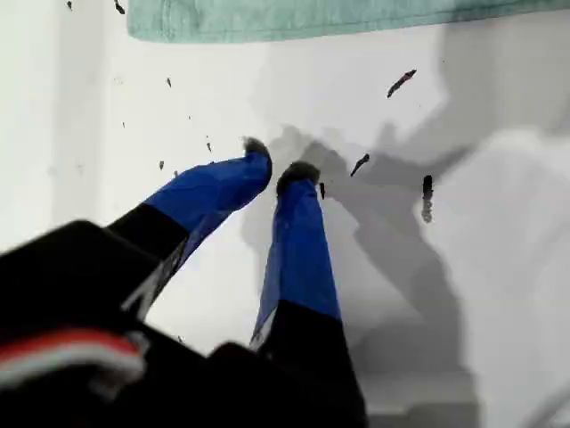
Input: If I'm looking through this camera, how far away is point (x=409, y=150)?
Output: 0.155 m
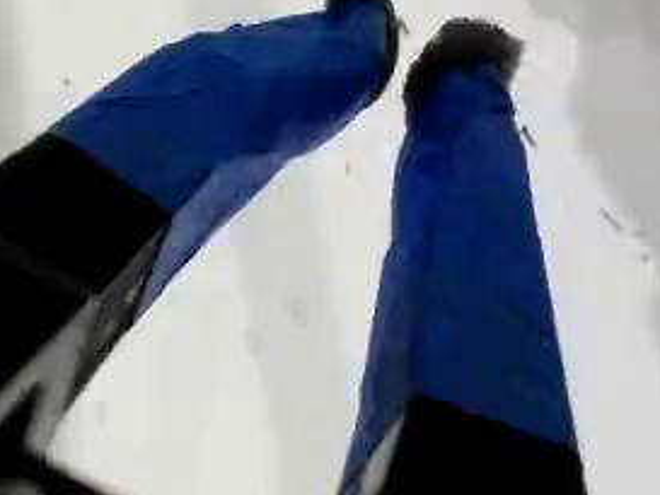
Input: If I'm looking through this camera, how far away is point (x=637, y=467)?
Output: 0.189 m
